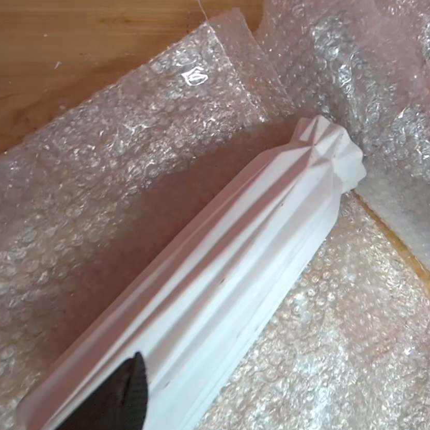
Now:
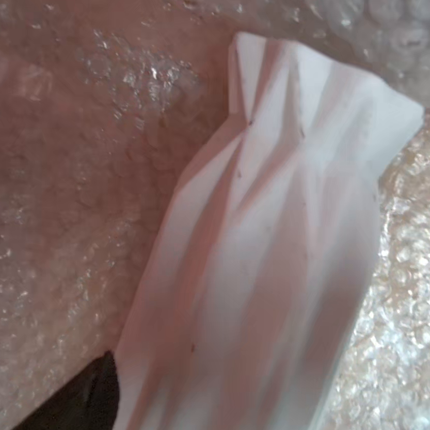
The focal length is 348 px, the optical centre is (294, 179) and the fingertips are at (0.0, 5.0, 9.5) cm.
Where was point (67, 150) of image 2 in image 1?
[188, 112]
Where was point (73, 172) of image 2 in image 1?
[181, 124]
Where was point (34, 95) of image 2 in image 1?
[189, 80]
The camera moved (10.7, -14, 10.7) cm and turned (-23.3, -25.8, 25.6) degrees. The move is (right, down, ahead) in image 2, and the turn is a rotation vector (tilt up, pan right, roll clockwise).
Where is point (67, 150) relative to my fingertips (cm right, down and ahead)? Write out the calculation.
Same point in image 1: (188, 112)
Lens distortion: small
Corrected for the turn = (188, 112) rotated by (23.3, 25.8, -25.6) degrees = (287, -20)
Parallax in x = 287 − 67 = 220 px
Pixels from centre = 287 − 294 = -7 px
Depth = (focal length × move right − pixels from centre × move ahead) ÷ parallax = (348 × 10.7 − (-7) × 10.7) ÷ 220 = (3723.6 − (-74.9)) ÷ 220 = 3798.5 ÷ 220 = 17.3 cm
Right of the camera ≈ -11.4 cm
Down from the camera ≈ -1.3 cm
From the fingertips = (right, down, depth) − fingertips = (-11.4, -1.3, 17.3) − (0.0, 5.0, 9.5) = (-11.4, -6.3, 7.8) cm
If I closed now, would that point be between the fingertips? no
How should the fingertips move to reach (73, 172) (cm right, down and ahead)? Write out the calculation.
Same point in image 1: (181, 124)
Lens distortion: small
Corrected for the turn = (181, 124) rotated by (23.3, 25.8, -25.6) degrees = (287, -3)
Parallax in x = 287 − 73 = 214 px
Pixels from centre = 287 − 294 = -7 px
Depth = (focal length × move right − pixels from centre × move ahead) ÷ parallax = (348 × 10.7 − (-7) × 10.7) ÷ 214 = (3723.6 − (-74.9)) ÷ 214 = 3798.5 ÷ 214 = 17.8 cm
Right of the camera = (x − centre x) × depth ÷ focal length = (73 − 294) × 17.8 ÷ 348 = -11.3 cm
Down from the camera = (y − centre y) × depth ÷ focal length = (172 − 179) × 17.8 ÷ 348 = -0.4 cm
From the fingertips = (right, down, depth) − fingertips = (-11.3, -0.4, 17.8) − (0.0, 5.0, 9.5) = (-11.3, -5.4, 8.3) cm
If I closed now, would that point be between the fingertips? no
